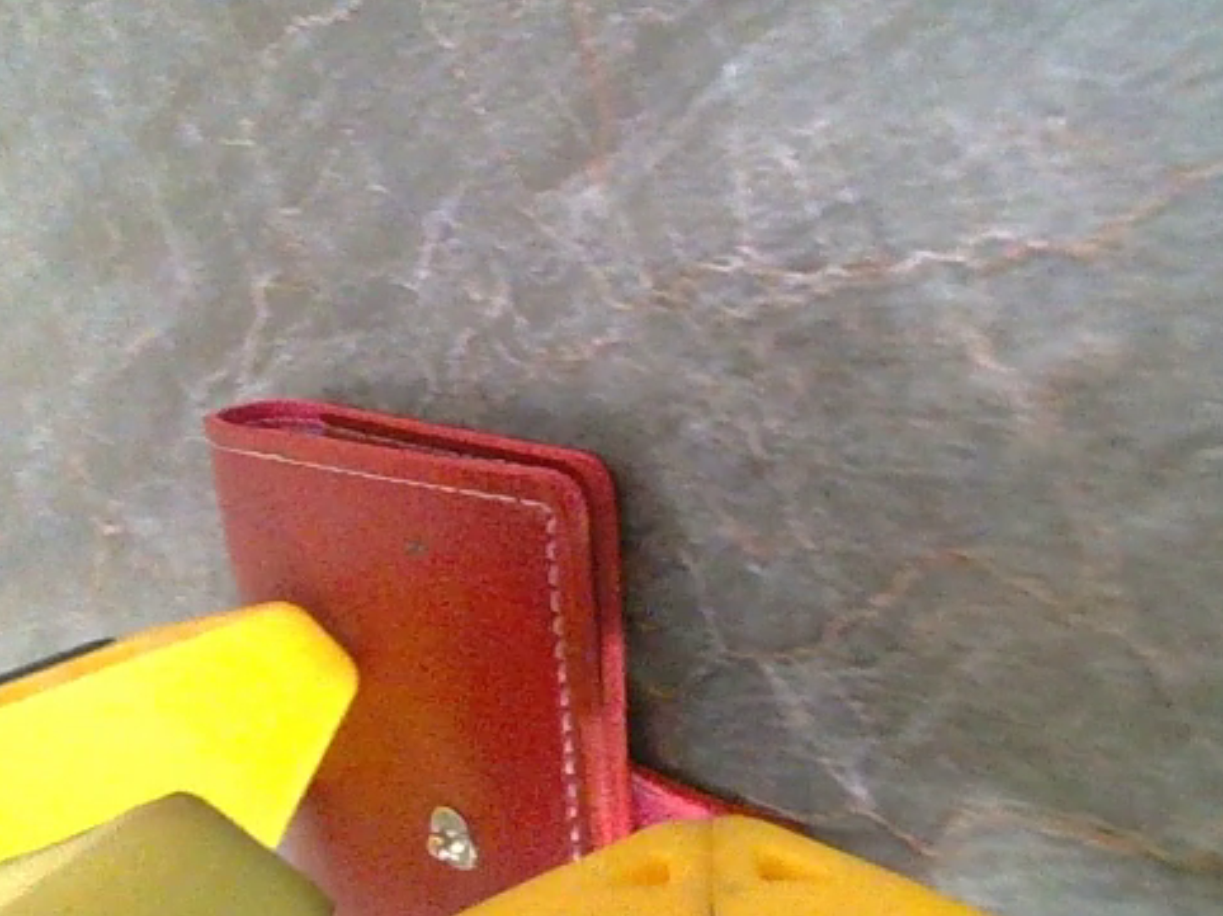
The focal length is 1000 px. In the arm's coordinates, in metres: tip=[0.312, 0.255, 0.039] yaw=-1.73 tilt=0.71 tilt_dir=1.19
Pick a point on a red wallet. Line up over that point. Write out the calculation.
Red wallet: at (425, 628)
Where the gripper would land: (839, 768)
Error right in the image ~ -0.049 m
Error up in the image ~ 0.008 m
Image right, in the arm's axes = (cos(yaw), sin(yaw)) = (cos(-1.73), sin(-1.73)) = (-0.159, -0.987)
Image up, in the arm's axes = (-sin(yaw), cos(yaw)) = (0.987, -0.159)
Move = error right * image right + error up * image up = -0.049 * (-0.159, -0.987) + 0.008 * (0.987, -0.159) = (0.016, 0.047) m
Goal = tip + move = (0.312, 0.255) + (0.016, 0.047) = (0.328, 0.302) m
Distance to move = sqrt(0.016**2 + 0.047**2) = 0.050 m
Lined up before moving (within 0.02 m)? 0.050 >= 0.02, so no
